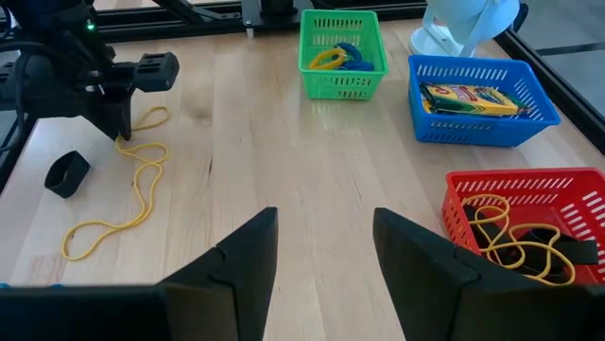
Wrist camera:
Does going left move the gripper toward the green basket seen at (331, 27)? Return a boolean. false
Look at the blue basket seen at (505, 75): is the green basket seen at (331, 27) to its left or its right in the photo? left
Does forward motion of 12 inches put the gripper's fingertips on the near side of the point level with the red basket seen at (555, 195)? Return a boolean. false
